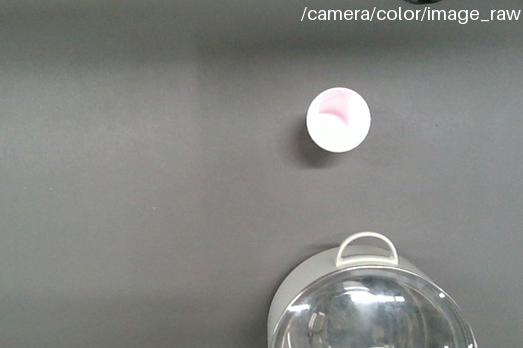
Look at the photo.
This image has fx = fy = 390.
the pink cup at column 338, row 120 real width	7.9 cm
